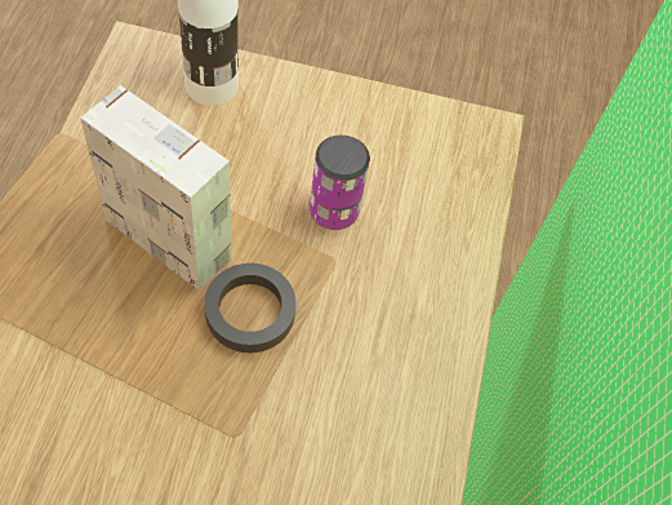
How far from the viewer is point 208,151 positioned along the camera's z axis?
938 millimetres

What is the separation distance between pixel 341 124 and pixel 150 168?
388 mm

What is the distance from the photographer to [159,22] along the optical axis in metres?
2.454

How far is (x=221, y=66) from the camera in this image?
1174mm

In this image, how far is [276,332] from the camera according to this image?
103.9 centimetres

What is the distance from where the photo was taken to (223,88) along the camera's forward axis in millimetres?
1214

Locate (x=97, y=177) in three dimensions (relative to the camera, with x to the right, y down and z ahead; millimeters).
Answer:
(-283, -89, 1037)

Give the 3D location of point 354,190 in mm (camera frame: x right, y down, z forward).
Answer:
(22, -75, 1075)

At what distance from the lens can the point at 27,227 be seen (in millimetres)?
1108

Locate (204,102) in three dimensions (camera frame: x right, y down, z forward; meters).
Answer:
(-0.185, -0.210, 1.232)

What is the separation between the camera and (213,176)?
923 mm

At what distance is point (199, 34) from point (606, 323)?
605 mm

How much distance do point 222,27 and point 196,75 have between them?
9.7 centimetres

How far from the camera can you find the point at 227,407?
1012 mm

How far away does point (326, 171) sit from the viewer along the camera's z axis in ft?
3.440

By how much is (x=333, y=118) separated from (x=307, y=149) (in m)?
0.067

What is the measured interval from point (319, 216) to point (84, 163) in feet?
1.063
